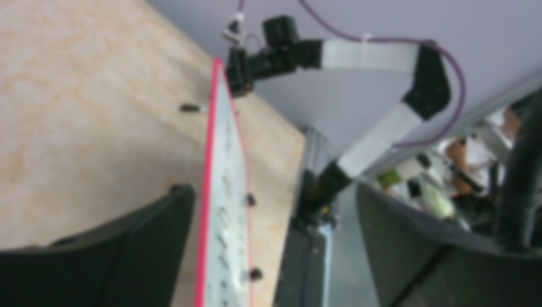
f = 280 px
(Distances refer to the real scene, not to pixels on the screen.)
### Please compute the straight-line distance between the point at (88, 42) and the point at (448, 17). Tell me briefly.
About 81.1 centimeters.

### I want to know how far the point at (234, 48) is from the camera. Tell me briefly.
Around 59.3 centimeters.

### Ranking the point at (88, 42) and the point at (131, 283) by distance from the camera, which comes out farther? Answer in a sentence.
The point at (88, 42) sits farther back.

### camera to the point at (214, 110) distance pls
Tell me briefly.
Roughly 31.6 centimeters from the viewpoint.

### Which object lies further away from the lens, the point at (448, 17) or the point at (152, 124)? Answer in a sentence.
The point at (448, 17) sits farther back.

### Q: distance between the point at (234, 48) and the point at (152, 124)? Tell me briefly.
Somewhere around 23.5 centimeters.

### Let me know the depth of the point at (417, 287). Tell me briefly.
Roughly 8.3 centimeters.

